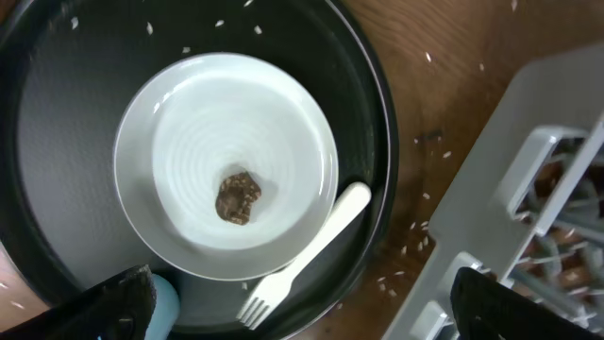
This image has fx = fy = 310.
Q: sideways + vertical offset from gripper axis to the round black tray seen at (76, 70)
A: 198 mm to the left and 40 mm up
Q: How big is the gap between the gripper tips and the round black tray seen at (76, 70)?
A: approximately 290 mm
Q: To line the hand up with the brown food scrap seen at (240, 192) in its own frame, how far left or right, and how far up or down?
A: 50 mm to the left and 51 mm down
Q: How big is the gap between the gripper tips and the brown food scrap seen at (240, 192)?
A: approximately 167 mm
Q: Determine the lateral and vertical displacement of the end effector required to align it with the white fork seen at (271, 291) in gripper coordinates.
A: 26 mm to the left and 140 mm down
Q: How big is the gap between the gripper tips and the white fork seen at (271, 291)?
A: approximately 193 mm
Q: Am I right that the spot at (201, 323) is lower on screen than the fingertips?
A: yes
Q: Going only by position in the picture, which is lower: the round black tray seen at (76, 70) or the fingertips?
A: the fingertips
